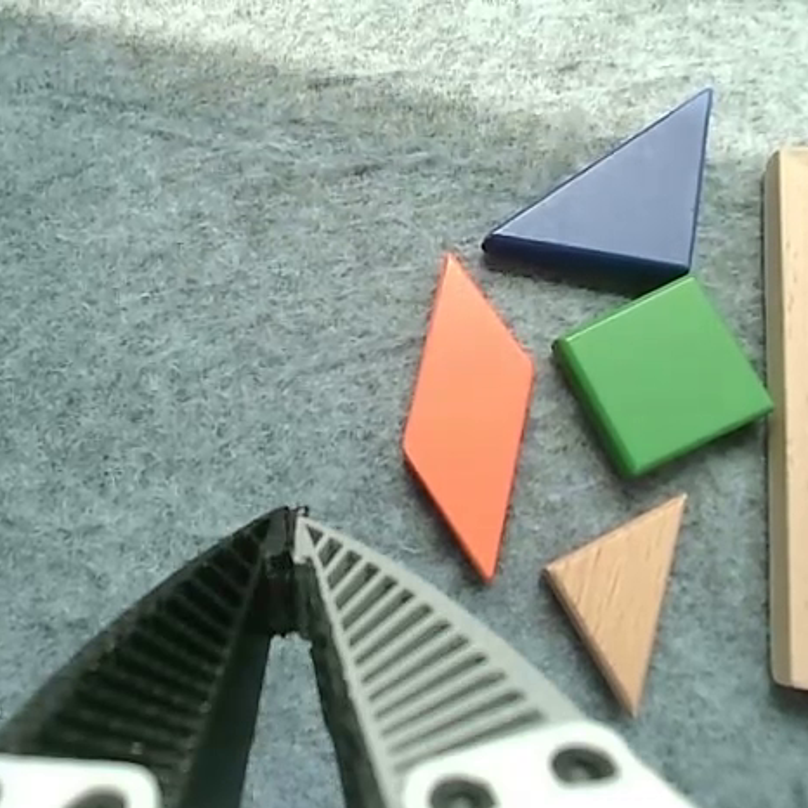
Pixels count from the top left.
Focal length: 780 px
- Let's figure out how wide the green square is.
- It measures about 3.6 centimeters.
- Quick one: depth of the orange parallelogram at <469, 411>?
- Its depth is about 17.5 centimeters.
- What is the depth value of the green square?
- 17.4 centimeters.
- If I'm looking through this camera, how far away is the tan triangle at <611, 581>?
- Around 16.6 centimeters.
